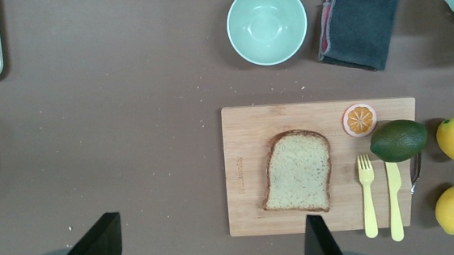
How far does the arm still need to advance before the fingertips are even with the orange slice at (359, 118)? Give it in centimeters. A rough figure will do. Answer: About 36 cm.
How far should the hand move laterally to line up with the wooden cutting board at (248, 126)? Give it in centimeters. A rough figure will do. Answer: Right: 3 cm.
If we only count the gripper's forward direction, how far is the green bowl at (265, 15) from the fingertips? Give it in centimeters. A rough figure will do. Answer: About 36 cm.
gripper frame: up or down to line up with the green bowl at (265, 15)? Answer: Up.
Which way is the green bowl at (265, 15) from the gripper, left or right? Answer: Right.
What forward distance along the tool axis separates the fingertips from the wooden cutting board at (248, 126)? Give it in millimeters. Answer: About 372 mm.
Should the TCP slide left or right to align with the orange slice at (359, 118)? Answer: Right.
